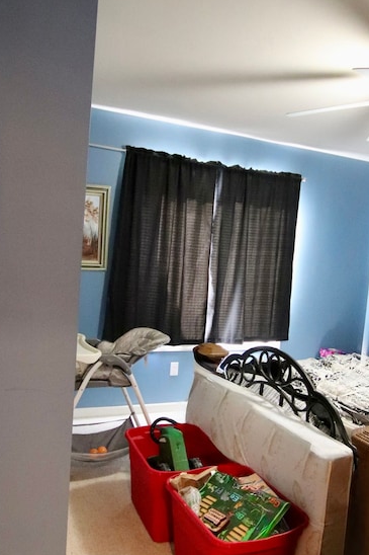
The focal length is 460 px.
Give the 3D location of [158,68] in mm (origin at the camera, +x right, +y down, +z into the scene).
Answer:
(-140, -1124, 2488)

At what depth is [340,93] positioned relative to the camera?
268 cm

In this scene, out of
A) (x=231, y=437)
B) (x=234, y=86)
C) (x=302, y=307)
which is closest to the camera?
(x=231, y=437)

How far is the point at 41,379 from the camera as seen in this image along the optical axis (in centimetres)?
124

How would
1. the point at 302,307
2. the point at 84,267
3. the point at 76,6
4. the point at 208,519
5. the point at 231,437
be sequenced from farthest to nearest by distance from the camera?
the point at 302,307, the point at 84,267, the point at 231,437, the point at 208,519, the point at 76,6

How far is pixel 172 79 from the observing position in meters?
2.65

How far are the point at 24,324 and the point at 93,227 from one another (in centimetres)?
233

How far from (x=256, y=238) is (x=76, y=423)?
2.07 meters

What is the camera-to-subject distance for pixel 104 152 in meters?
3.46

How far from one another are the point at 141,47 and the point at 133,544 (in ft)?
7.74

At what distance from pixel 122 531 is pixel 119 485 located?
0.42 meters

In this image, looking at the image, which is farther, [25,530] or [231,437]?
[231,437]

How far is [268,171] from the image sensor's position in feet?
13.0

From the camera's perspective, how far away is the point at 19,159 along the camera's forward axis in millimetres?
1177

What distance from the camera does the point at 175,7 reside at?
6.06 ft

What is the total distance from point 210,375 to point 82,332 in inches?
49.7

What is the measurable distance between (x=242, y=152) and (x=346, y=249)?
1446 millimetres

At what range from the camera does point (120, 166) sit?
3516 mm

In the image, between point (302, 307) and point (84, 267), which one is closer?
point (84, 267)

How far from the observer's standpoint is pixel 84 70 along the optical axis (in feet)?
4.01

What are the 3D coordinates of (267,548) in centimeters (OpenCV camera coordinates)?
(30, 99, 166)

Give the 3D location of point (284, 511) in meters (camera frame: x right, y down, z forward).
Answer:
(0.38, 0.89, 1.73)
